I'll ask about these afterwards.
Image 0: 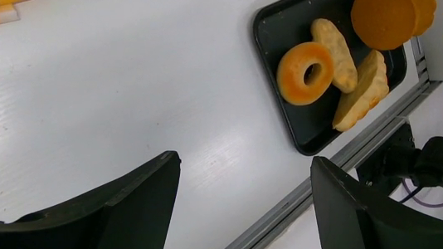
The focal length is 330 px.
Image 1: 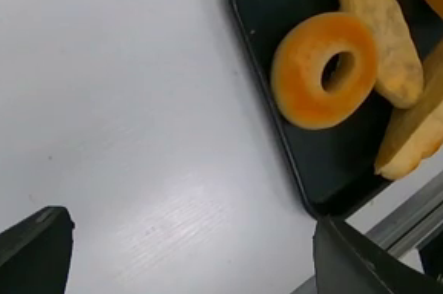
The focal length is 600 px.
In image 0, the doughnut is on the right.
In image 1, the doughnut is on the right.
